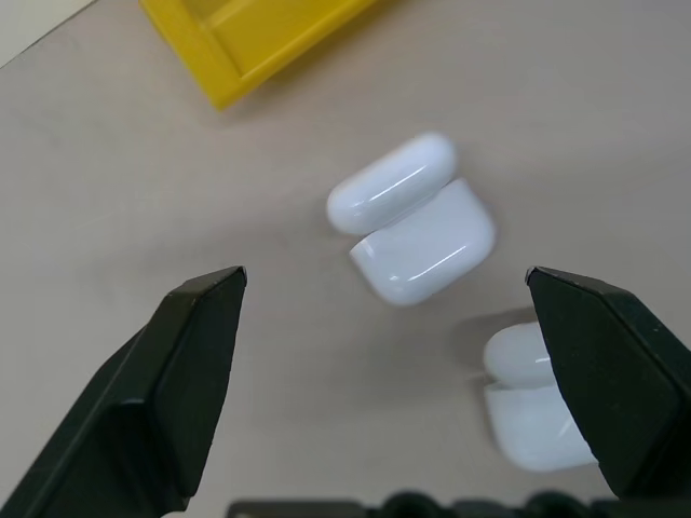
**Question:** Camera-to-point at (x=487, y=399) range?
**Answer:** 13.3cm.

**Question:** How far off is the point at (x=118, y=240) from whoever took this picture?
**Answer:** 15.4cm.

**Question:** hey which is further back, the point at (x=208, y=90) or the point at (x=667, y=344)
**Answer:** The point at (x=208, y=90).

